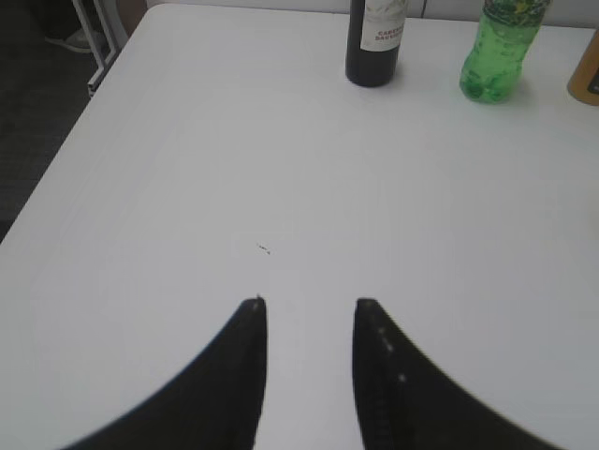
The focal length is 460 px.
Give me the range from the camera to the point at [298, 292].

Approx. 345 millimeters.

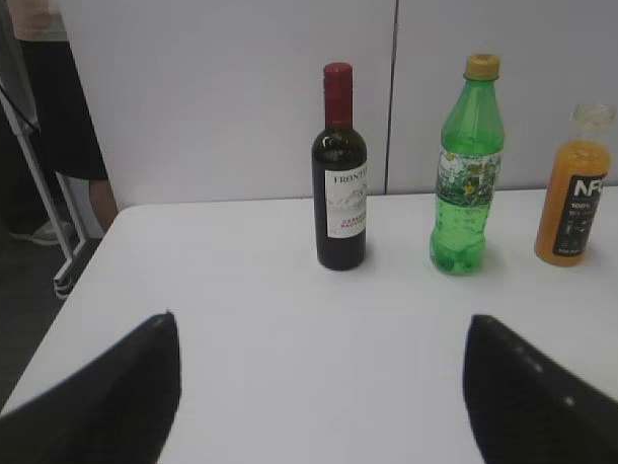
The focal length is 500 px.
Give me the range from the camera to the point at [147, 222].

Approx. 638 millimeters.

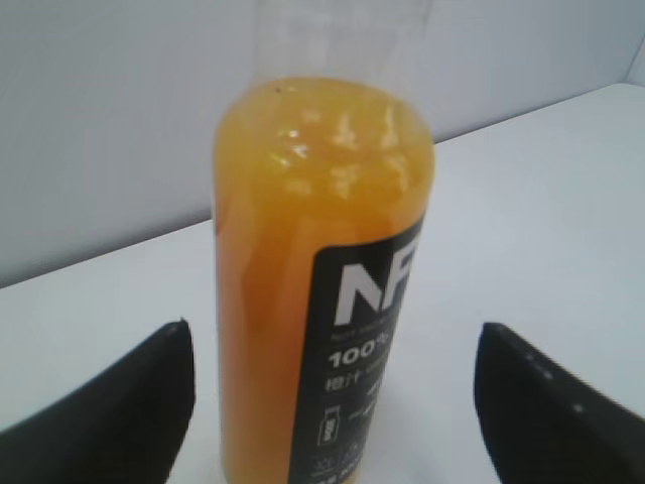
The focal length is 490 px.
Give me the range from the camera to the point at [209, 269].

Approx. 261 millimeters.

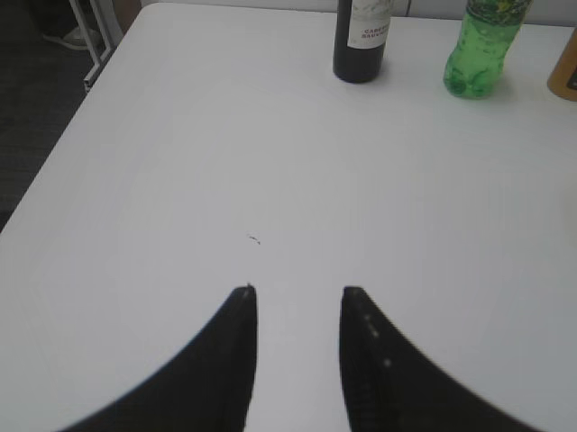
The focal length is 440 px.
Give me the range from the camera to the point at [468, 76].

Approx. 484 millimeters.

